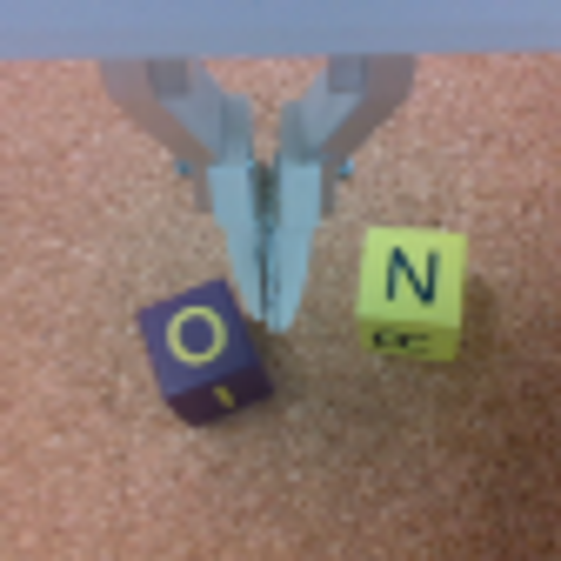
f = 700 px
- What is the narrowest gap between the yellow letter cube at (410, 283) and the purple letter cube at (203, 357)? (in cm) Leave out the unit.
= 3.3
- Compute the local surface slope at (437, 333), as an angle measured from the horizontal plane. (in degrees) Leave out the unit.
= 87
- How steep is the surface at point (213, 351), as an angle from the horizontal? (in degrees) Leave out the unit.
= 0
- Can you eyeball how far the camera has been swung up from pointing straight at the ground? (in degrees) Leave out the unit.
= 27
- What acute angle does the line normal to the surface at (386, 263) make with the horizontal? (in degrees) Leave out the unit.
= 88
